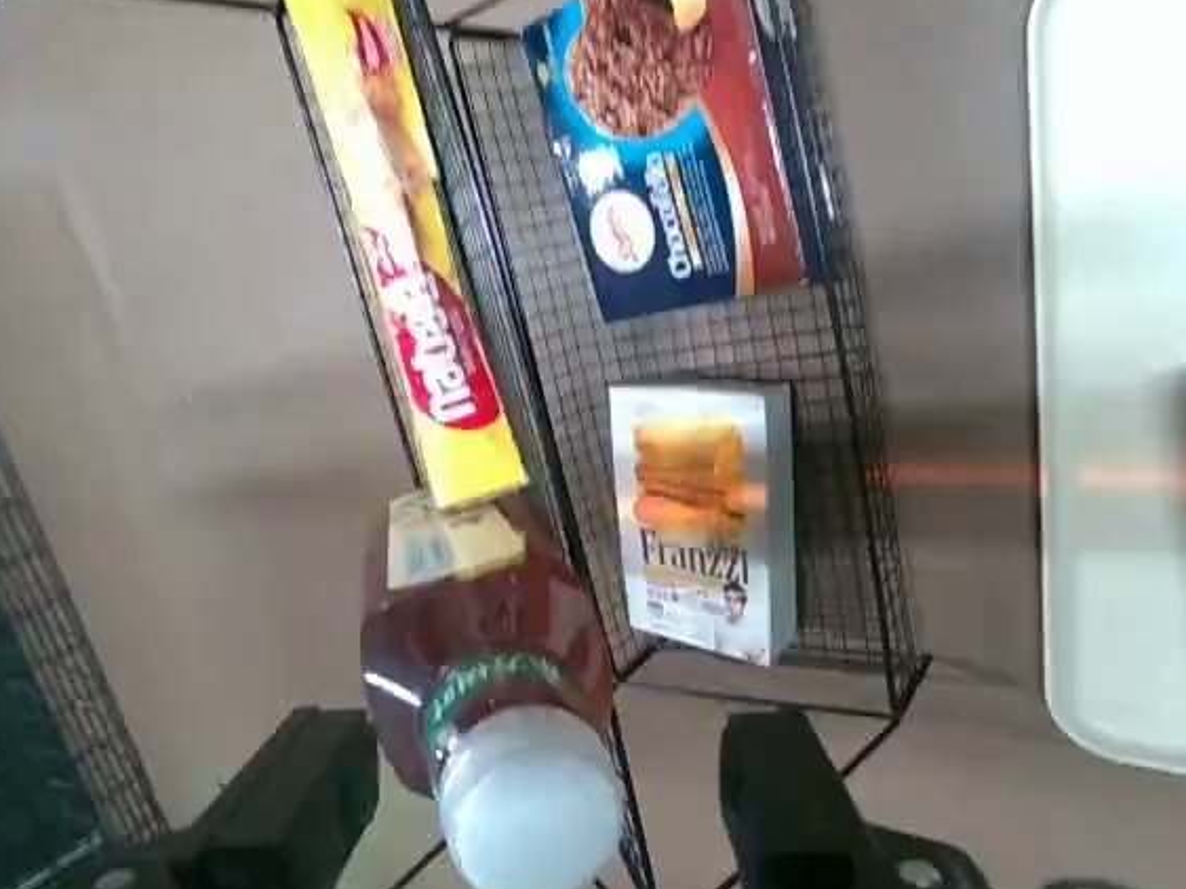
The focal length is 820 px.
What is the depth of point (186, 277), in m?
0.764
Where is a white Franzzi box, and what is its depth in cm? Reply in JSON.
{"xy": [702, 447], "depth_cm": 44.4}
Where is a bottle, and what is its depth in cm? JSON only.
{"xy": [485, 654], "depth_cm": 22.1}
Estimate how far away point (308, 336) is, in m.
0.689
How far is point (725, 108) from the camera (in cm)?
36.3
